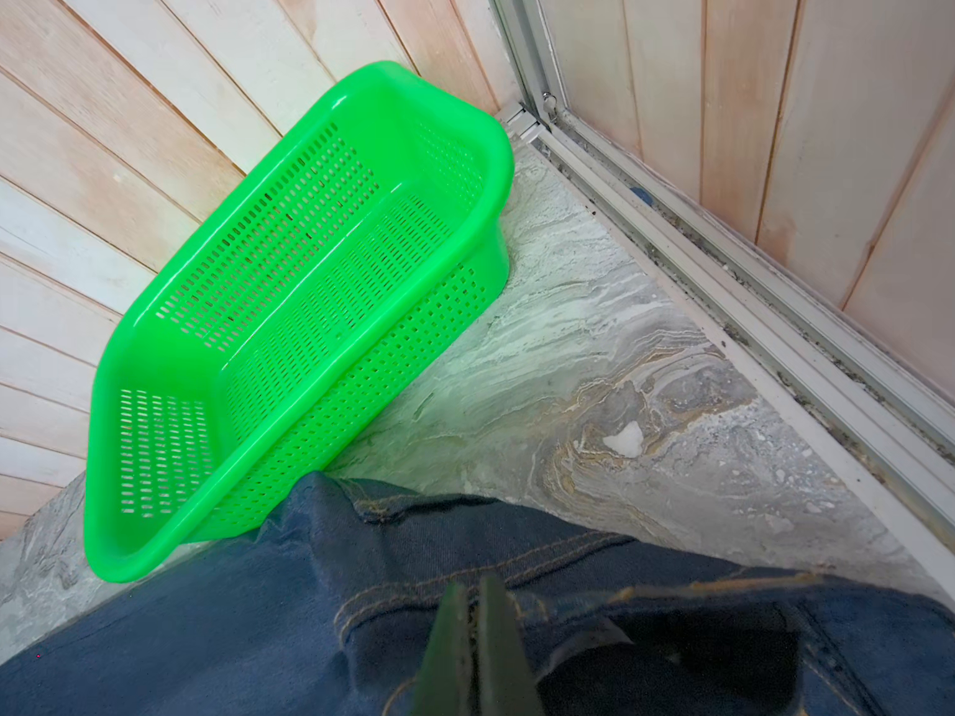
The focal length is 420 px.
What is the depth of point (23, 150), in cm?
33.3
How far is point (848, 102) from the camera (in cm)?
18.4
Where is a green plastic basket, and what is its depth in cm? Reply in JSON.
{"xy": [335, 275], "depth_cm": 42.4}
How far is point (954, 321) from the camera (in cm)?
19.7
